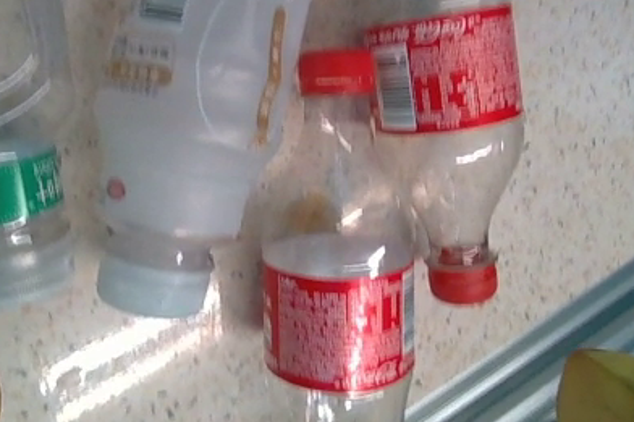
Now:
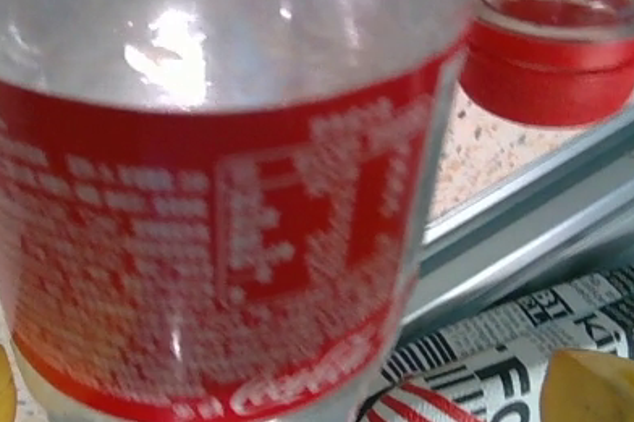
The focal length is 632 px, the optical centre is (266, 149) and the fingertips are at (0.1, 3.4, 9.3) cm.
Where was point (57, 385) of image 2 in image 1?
[296, 382]
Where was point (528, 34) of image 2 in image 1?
[449, 269]
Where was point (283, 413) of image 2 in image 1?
[368, 391]
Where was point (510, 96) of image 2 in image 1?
[447, 290]
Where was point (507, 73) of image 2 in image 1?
[445, 283]
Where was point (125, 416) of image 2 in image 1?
[319, 388]
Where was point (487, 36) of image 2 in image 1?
[436, 272]
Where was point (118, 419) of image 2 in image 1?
[317, 390]
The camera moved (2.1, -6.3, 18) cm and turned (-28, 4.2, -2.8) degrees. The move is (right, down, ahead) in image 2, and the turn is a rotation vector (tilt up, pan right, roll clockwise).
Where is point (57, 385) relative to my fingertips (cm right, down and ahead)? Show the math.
Same point in image 1: (296, 382)
Lens distortion: small
Corrected for the turn = (296, 382) rotated by (28, -4.2, 2.8) degrees = (245, 63)
Parallax in y = 63 - 385 = -322 px
Pixels from centre = 63 - 149 = -86 px
Depth = (focal length * move down - pixels from centre * move ahead) / parallax = (632 * (-6.3) - (-86) * 18) / (-322) = (-3981.6 - (-1548)) / (-322) = -2433.6 / (-322) = 7.6 cm
Right of the camera = (x - centre x) * depth / focal length = (57 - 266) * 7.6 / 632 = -2.5 cm
Down from the camera = (y - centre y) * depth / focal length = (385 - 149) * 7.6 / 632 = 2.8 cm
Offset = (right, down, depth) - fingertips = (-2.5, 2.8, 7.6) - (0.1, 3.4, 9.3) = (-2.6, -0.6, -1.7) cm
Between the fingers? maybe
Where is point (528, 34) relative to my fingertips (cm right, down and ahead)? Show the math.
Same point in image 1: (449, 269)
Lens distortion: small
Corrected for the turn = (449, 269) rotated by (28, -4.2, 2.8) degrees = (405, -39)
Parallax in x = 405 - 528 = -123 px
Pixels from centre = 405 - 266 = 139 px
Depth = (focal length * move right - pixels from centre * move ahead) / parallax = (632 * 2.1 - 139 * 18) / (-123) = (1327.2 - 2502) / (-123) = -1174.8 / (-123) = 9.6 cm
Right of the camera = (x - centre x) * depth / focal length = (528 - 266) * 9.6 / 632 = 4.0 cm
Down from the camera = (y - centre y) * depth / focal length = (34 - 149) * 9.6 / 632 = -1.7 cm
Offset = (right, down, depth) - fingertips = (4.0, -1.7, 9.6) - (0.1, 3.4, 9.3) = (3.9, -5.1, 0.3) cm
Between the fingers? no
